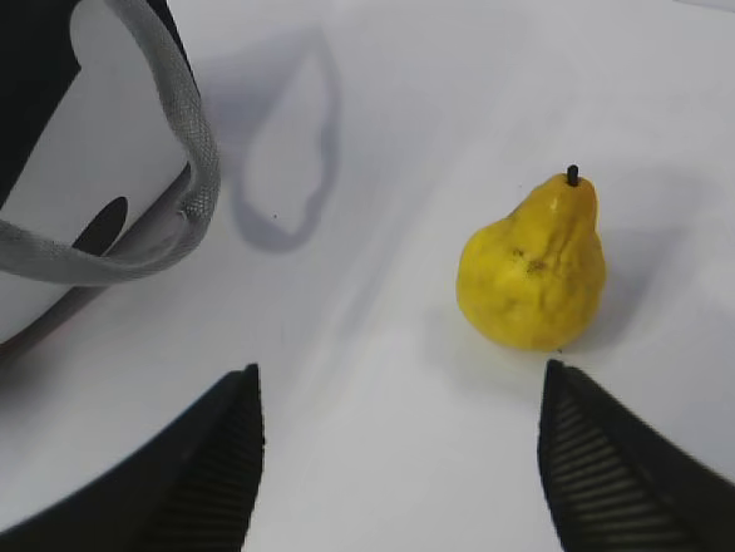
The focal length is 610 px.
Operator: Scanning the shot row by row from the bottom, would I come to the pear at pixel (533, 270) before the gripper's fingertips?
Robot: No.
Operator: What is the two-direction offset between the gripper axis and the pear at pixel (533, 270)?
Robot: The gripper should go 2.5 inches right and 1.4 inches down.
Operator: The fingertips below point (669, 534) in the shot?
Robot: No.
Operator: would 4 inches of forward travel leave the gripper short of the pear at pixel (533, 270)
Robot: Yes.
